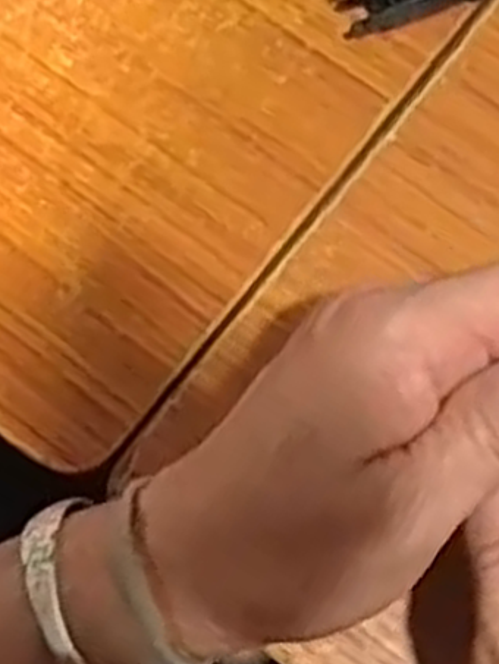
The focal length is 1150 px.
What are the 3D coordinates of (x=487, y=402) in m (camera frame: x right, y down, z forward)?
(0.053, 0.016, 0.250)

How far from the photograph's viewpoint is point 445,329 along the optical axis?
255 mm

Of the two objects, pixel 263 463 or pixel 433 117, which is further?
pixel 433 117

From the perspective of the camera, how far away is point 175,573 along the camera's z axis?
0.880 feet

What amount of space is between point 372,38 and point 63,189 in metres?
0.113

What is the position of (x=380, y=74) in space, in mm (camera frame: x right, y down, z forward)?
(43, -86, 375)

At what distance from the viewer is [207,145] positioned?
378mm

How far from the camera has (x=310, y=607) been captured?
0.257m

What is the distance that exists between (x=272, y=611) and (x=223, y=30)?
8.16 inches

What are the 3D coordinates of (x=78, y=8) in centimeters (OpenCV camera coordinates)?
(-5.8, -11.0, 39.4)

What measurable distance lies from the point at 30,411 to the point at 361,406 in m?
0.145

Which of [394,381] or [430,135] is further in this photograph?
[430,135]

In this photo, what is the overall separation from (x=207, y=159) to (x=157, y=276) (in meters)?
0.042

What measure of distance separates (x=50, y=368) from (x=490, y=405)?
0.537 ft

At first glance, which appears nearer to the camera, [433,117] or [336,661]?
[336,661]

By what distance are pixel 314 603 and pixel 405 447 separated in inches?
1.59

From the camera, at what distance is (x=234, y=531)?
0.259 metres

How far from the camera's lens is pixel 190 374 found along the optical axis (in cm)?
36.1

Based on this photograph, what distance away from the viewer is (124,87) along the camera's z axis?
386mm

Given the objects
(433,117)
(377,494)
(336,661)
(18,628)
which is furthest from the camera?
(433,117)

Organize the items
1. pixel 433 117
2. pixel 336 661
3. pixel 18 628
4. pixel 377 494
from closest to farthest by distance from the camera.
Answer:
pixel 377 494, pixel 18 628, pixel 336 661, pixel 433 117

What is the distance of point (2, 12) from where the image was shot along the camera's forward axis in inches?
15.59

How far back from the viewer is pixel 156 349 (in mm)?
363
